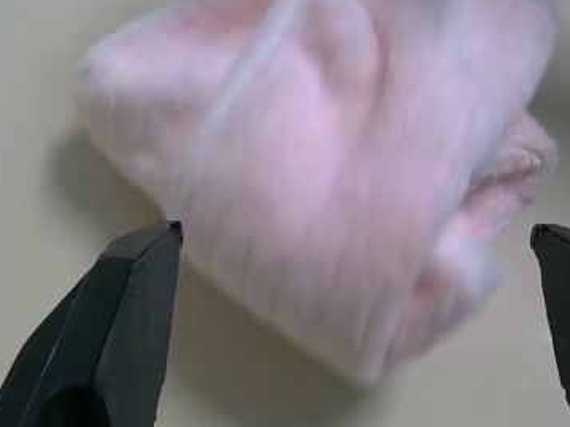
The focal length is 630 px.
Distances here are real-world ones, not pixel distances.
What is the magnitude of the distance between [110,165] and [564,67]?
201 millimetres

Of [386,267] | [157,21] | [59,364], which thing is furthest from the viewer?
[157,21]

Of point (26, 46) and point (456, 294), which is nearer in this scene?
point (456, 294)

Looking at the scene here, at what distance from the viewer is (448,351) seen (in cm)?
21.8

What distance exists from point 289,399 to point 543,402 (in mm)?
86

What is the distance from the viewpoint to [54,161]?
0.277 metres

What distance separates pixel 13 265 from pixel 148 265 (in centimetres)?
17.3

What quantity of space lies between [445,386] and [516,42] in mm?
117

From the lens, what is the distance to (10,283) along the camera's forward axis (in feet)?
0.830

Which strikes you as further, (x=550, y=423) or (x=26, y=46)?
(x=26, y=46)

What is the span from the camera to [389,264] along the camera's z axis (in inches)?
6.92

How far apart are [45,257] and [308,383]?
118 millimetres

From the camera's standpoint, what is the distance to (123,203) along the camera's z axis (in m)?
0.264

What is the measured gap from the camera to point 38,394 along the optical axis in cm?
7.6

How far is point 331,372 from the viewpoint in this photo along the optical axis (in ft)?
0.721

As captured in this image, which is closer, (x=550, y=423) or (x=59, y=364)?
(x=59, y=364)

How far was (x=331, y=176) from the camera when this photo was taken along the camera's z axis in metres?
0.189

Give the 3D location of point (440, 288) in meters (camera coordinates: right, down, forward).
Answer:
(0.045, 0.022, 0.179)

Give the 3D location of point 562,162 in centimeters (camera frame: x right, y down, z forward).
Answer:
(11.2, -2.1, 24.7)

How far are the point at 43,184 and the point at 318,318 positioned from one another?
0.482ft

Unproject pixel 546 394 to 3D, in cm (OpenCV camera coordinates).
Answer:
(8.9, 6.2, 20.8)

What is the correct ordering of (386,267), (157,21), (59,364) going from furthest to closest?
(157,21)
(386,267)
(59,364)

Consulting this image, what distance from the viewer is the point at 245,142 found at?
0.641 ft
